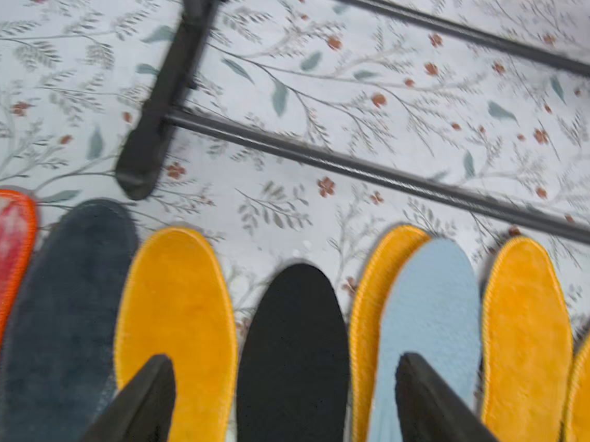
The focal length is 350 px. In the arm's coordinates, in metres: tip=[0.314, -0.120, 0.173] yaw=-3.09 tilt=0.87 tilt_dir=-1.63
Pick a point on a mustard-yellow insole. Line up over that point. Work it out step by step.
Mustard-yellow insole: pixel (174, 319)
Where the gripper would land: (264, 347)
Gap right in the picture ~ -0.063 m
Gap up in the picture ~ 0.017 m
Picture right, in the arm's axes = (cos(yaw), sin(yaw)) = (cos(-3.09), sin(-3.09)) = (-0.999, -0.052)
Picture up, in the arm's axes = (-sin(yaw), cos(yaw)) = (0.052, -0.999)
Move = gap right * picture right + gap up * picture up = -0.063 * (-0.999, -0.052) + 0.017 * (0.052, -0.999) = (0.064, -0.014) m
New position = tip + move = (0.314, -0.120) + (0.064, -0.014) = (0.378, -0.134) m
Length of the move = sqrt(0.064**2 + (-0.014)**2) = 0.066 m
Already lined up (within 0.02 m)? 0.066 >= 0.02, so no
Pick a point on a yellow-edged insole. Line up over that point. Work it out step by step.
Yellow-edged insole: pixel (402, 241)
Where the gripper would land: (264, 347)
Gap right in the picture ~ 0.111 m
Gap up in the picture ~ 0.072 m
Picture right, in the arm's axes = (cos(yaw), sin(yaw)) = (cos(-3.09), sin(-3.09)) = (-0.999, -0.052)
Picture up, in the arm's axes = (-sin(yaw), cos(yaw)) = (0.052, -0.999)
Move = gap right * picture right + gap up * picture up = 0.111 * (-0.999, -0.052) + 0.072 * (0.052, -0.999) = (-0.107, -0.078) m
New position = tip + move = (0.314, -0.120) + (-0.107, -0.078) = (0.207, -0.198) m
Length of the move = sqrt((-0.107)**2 + (-0.078)**2) = 0.132 m
Already lined up (within 0.02 m)? 0.132 >= 0.02, so no
